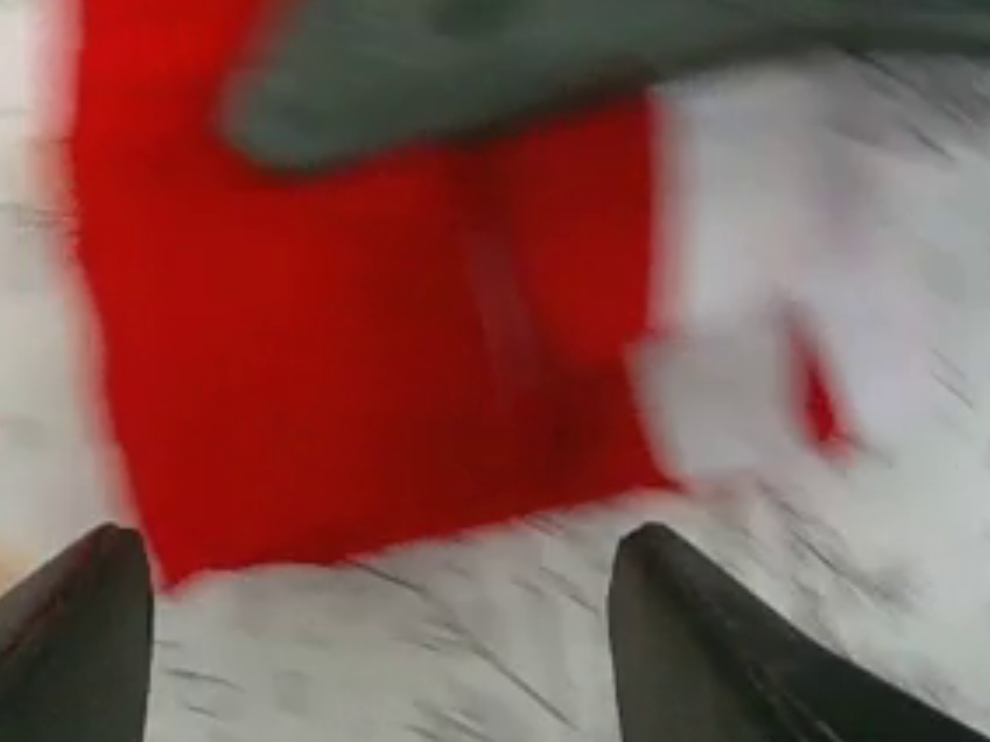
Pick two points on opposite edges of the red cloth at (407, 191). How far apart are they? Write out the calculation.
Physical size ~ 9.0 cm
Opposite edges: (74, 235), (656, 159)
Size in pixels = sqrt((656 - 74)**2 + (235 - 159)**2) = 587 px
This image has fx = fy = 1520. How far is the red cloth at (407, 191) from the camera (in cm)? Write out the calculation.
Distance = focal length * physical size / size in pixels = 1520 * 9.0 / 587 = 23.3 cm
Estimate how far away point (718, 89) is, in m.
0.253
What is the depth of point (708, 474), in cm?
25.0
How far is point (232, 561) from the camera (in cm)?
23.2
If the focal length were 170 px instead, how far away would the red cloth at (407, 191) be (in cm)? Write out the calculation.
Distance = focal length * physical size / size in pixels = 170 * 9.0 / 587 = 2.6 cm
